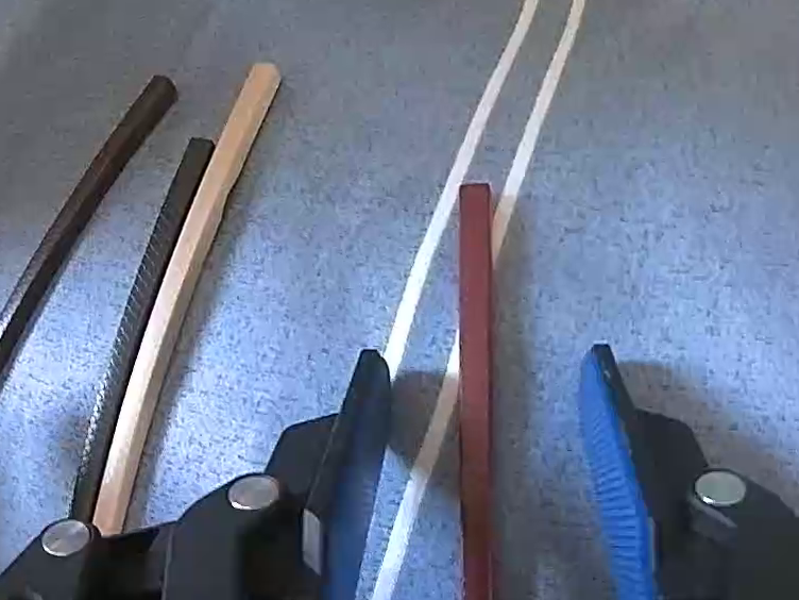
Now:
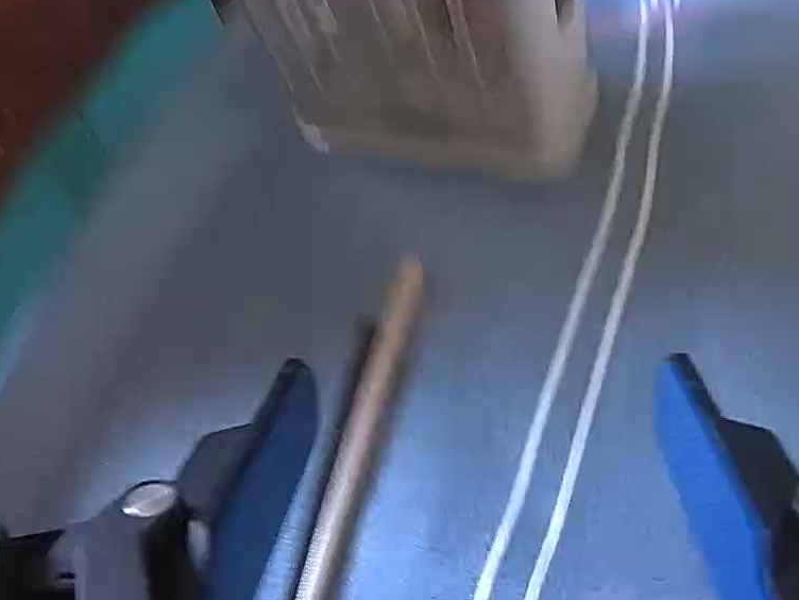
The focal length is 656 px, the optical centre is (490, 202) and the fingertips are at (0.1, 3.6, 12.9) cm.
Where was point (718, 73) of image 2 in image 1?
out of view
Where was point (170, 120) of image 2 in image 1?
out of view
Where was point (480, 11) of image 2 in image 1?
out of view
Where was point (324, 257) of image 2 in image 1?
[164, 65]
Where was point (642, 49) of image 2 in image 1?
out of view
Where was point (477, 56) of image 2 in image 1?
out of view
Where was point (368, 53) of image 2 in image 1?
out of view
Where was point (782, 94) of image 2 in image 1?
out of view
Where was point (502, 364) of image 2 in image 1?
[375, 192]
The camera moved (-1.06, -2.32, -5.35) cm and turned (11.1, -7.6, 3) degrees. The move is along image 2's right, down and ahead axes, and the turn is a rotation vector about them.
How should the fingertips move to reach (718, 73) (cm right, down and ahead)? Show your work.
Same point in image 1: out of view, so can't triangulate
Depth by eye ≈ 26.5 cm
Right of the camera ≈ 9.8 cm
Down from the camera ≈ -5.5 cm
Offset = (right, down, depth) - fingertips = (9.8, -5.5, 26.5) - (0.1, 3.6, 12.9) = (9.7, -9.1, 13.6) cm
If I closed now, would that point be between the fingertips? no
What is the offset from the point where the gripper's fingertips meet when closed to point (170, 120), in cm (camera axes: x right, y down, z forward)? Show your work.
Same point in image 1: out of view, so can't triangulate
Depth by eye ≈ 30.1 cm
Right of the camera ≈ -16.1 cm
Down from the camera ≈ -4.1 cm
Offset = (right, down, depth) - fingertips = (-16.1, -4.1, 30.1) - (0.1, 3.6, 12.9) = (-16.2, -7.7, 17.2) cm
If I closed now, would that point be between the fingertips? no
